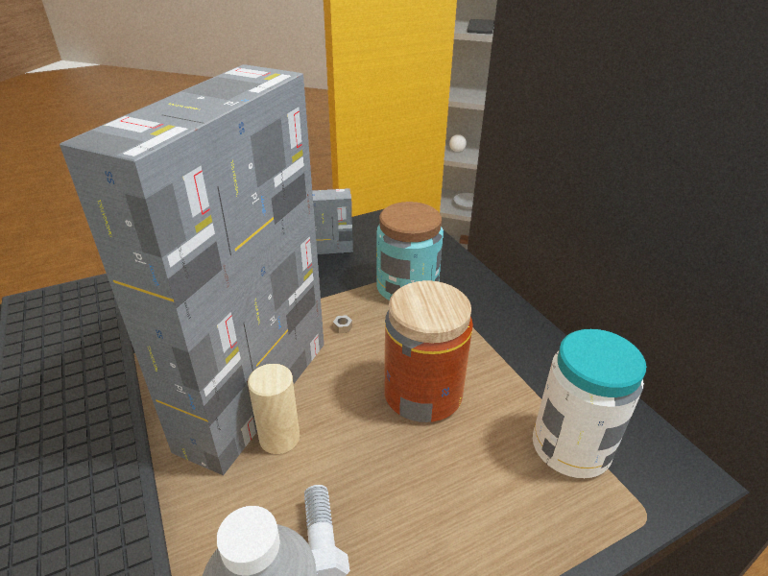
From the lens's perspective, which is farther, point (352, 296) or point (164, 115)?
point (352, 296)

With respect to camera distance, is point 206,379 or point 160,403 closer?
point 206,379

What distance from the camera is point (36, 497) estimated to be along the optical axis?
1.459 ft

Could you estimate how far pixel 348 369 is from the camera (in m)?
0.586

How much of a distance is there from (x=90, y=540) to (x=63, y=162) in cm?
285.1

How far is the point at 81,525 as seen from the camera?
0.426m

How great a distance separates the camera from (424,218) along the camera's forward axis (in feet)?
2.069

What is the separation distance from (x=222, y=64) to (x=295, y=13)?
2.270 ft

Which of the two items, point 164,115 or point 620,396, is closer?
point 164,115

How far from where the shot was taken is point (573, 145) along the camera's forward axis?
72.1 centimetres

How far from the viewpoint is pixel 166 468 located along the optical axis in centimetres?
48.7

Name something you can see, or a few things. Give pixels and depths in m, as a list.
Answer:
- bolt (323, 534): 0.414 m
- cylinder (275, 408): 0.462 m

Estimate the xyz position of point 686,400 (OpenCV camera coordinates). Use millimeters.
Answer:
(369, 137, 672)

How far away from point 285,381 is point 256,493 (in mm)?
100

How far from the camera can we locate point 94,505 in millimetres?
443

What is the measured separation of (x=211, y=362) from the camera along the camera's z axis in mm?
421

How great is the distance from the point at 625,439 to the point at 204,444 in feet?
1.253

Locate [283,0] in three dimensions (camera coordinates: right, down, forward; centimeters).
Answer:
(-63.1, -181.0, 346.9)
